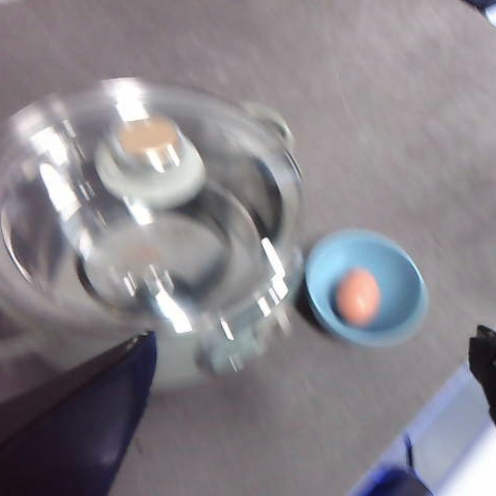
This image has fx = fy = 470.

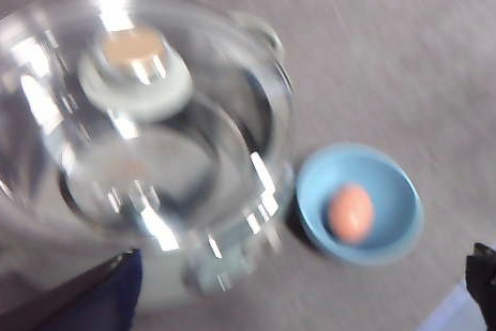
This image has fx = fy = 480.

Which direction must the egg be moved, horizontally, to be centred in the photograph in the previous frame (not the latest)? left
